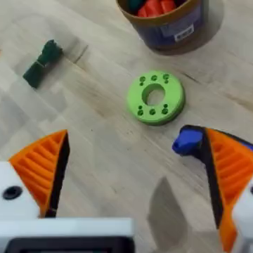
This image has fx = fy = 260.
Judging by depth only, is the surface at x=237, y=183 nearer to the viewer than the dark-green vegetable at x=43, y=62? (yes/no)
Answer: yes
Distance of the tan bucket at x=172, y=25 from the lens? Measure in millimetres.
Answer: The tan bucket at x=172, y=25 sits about 355 mm away.
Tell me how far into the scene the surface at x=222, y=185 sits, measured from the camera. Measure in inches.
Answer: It's about 4.9 in away.
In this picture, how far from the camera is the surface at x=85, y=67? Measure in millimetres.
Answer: Approximately 489 mm.
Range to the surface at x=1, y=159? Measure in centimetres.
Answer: Its depth is about 50.0 cm.
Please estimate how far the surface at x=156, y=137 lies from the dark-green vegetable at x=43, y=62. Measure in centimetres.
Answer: roughly 28.0 cm
